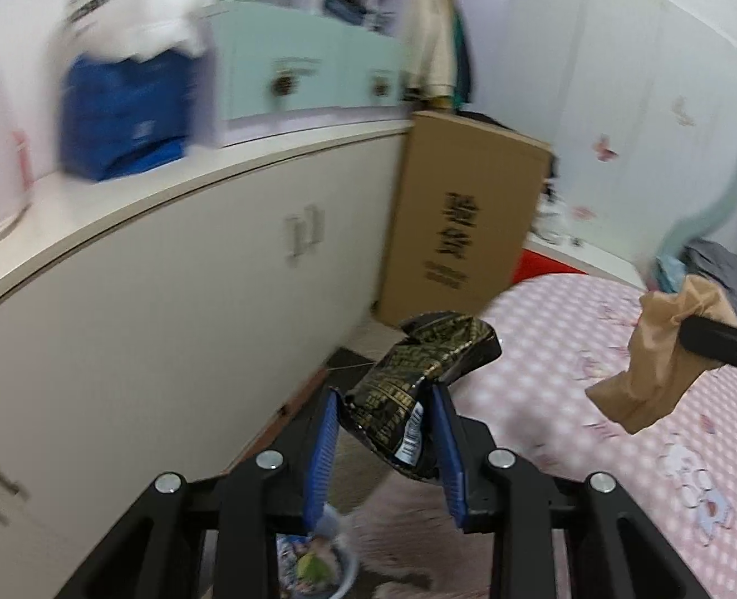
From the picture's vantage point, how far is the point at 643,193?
47.91 inches

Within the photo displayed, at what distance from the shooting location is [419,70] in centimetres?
98.5

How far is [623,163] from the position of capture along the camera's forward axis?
1209 millimetres

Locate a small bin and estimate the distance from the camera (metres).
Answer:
(319, 565), 0.581 metres

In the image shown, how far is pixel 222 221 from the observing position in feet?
1.665

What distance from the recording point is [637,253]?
4.476 ft

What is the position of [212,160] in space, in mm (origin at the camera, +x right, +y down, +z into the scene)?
(-263, -235, 502)

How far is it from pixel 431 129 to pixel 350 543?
1.054 metres

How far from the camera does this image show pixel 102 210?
320mm

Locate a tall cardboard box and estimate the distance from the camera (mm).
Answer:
(458, 231), 1078 mm

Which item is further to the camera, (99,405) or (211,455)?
(211,455)

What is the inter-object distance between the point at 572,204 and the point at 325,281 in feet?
4.296

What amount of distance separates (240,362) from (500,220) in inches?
33.19

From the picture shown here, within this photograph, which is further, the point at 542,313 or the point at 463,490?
the point at 542,313

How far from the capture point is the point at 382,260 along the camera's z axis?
4.237 ft

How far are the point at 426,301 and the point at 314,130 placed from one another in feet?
2.438

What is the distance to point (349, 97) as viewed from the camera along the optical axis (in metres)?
0.821

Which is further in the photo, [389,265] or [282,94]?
[389,265]

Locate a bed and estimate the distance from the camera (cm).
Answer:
(612, 353), 31.9 cm

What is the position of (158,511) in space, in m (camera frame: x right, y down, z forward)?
(-0.047, 0.047, 0.055)
